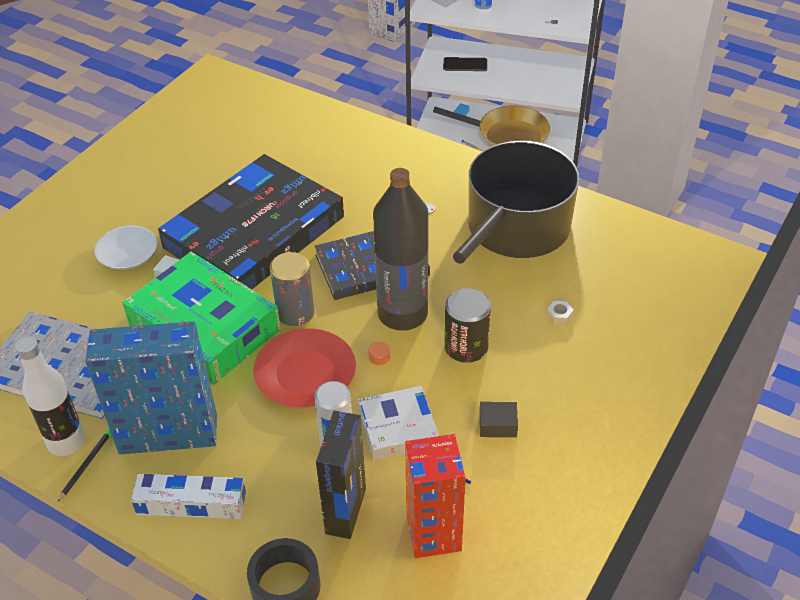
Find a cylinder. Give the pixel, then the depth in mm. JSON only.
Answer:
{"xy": [379, 353], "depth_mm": 1755}

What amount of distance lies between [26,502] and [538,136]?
79.61 inches

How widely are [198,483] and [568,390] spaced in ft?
1.988

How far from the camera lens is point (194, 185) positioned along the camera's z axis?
82.27 inches

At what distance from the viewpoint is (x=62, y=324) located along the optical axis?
71.40 inches

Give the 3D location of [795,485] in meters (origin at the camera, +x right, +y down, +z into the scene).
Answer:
(1.000, 0.469, 2.676)

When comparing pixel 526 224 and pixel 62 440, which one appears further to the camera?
pixel 526 224

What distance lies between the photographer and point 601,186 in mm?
3410

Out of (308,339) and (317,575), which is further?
(308,339)

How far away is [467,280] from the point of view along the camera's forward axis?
6.224 ft

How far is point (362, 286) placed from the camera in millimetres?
1868

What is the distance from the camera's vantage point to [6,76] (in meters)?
3.967

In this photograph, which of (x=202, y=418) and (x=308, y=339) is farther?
(x=308, y=339)

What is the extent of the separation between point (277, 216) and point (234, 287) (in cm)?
19.9

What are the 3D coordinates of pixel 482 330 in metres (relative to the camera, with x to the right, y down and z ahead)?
(0.133, 0.049, 1.712)

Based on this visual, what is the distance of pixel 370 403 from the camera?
1.673m

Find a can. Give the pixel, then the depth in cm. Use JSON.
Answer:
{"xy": [467, 325], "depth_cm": 169.2}

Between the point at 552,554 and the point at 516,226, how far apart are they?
0.612m

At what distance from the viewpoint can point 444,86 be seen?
342.5 centimetres
